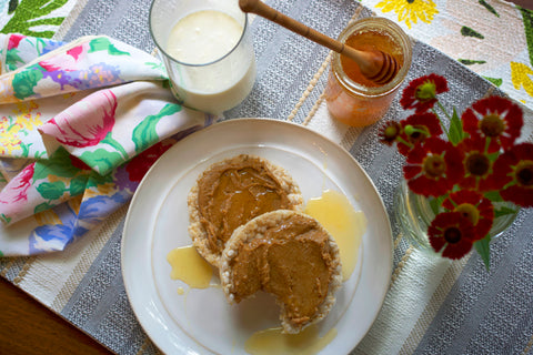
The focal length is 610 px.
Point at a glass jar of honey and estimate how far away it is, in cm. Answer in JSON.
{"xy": [351, 80], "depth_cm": 44.4}
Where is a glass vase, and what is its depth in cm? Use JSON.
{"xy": [424, 214], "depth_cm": 40.5}
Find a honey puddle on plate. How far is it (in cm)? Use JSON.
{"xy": [340, 225], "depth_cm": 47.6}
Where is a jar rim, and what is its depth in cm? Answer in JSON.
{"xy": [390, 31], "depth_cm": 44.6}
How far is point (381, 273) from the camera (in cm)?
46.3
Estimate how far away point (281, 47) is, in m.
0.515
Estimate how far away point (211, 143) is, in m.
0.489
